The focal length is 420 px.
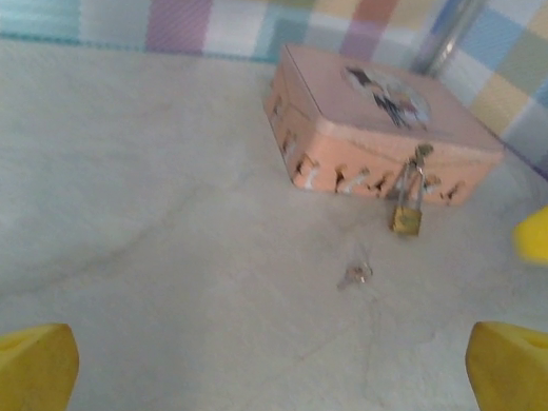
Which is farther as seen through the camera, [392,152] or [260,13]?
[260,13]

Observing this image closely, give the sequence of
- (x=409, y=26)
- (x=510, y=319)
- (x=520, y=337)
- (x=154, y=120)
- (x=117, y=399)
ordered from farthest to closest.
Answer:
(x=409, y=26) → (x=154, y=120) → (x=510, y=319) → (x=117, y=399) → (x=520, y=337)

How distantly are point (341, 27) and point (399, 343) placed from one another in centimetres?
57.0

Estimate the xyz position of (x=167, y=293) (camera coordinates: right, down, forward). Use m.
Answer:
(-0.077, 0.063, 0.297)

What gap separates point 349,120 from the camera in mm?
398

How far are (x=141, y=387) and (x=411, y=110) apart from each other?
392 mm

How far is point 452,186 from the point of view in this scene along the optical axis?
48.9cm

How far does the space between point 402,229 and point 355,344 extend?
0.153 meters

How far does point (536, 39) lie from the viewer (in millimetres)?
723

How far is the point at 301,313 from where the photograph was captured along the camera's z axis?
0.324 meters

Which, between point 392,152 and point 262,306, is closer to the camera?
point 262,306

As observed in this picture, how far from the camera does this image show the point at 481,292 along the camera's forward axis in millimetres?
413

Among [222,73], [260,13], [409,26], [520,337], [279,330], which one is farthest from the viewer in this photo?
[409,26]

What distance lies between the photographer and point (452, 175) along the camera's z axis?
47.5 centimetres

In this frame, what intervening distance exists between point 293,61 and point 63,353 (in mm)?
428

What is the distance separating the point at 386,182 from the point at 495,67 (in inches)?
19.99

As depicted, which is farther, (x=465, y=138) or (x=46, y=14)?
(x=46, y=14)

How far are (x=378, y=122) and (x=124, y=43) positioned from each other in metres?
0.371

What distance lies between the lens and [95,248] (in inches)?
11.95

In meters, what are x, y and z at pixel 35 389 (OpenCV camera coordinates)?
(-0.046, 0.035, 0.079)

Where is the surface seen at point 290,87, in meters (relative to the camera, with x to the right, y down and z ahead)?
(0.019, -0.133, 0.464)

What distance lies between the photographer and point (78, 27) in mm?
517

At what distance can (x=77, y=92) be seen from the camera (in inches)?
17.11
